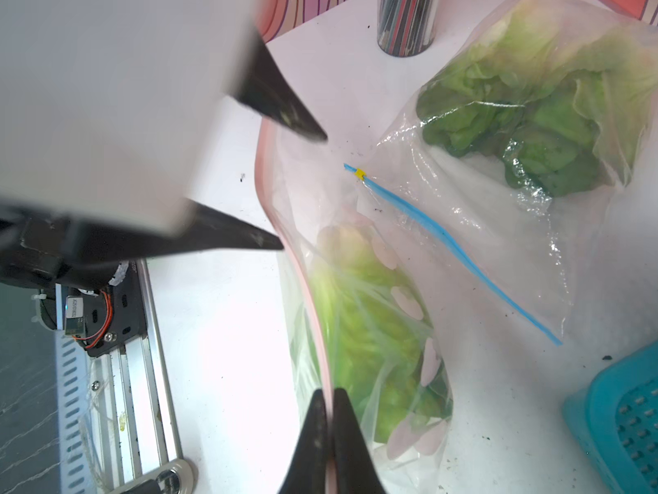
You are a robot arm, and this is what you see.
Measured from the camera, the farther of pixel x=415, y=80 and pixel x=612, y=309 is pixel x=415, y=80.
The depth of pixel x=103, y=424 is 30.0 centimeters.
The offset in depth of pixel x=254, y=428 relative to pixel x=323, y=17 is -19.0 centimeters.
